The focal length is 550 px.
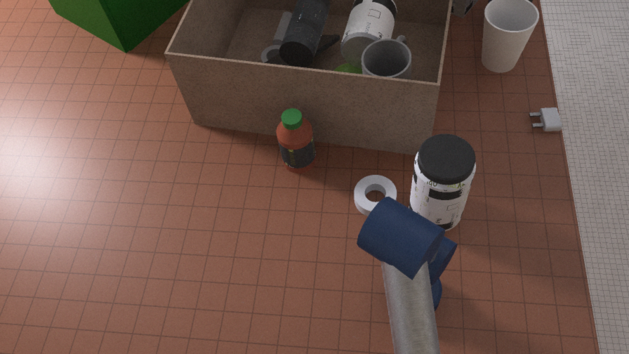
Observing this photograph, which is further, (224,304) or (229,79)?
(229,79)

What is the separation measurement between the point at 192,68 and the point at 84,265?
13.27 inches

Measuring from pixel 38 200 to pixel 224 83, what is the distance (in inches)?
14.31

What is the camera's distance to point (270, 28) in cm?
105.7

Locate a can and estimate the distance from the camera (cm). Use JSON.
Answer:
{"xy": [367, 27], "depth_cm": 83.5}

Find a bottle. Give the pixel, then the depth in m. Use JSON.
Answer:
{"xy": [296, 142], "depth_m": 0.812}

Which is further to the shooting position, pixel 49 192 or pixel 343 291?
pixel 49 192

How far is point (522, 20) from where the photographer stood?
3.017 ft

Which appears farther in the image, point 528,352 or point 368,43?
point 368,43

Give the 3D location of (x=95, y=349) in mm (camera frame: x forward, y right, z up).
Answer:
(755, -301, -237)

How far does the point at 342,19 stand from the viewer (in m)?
1.054

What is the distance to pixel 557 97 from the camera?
174.2 centimetres

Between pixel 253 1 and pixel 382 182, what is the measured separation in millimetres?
484

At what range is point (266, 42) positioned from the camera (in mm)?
1038

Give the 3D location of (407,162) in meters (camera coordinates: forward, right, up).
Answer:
(0.873, 0.148, 0.023)

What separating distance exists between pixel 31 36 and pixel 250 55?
1.521 ft

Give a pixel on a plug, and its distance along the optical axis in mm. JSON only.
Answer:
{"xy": [547, 119], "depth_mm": 877}

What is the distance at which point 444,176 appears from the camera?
68.4 cm

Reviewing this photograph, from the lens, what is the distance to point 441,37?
1007 millimetres

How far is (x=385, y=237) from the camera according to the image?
1.580 feet
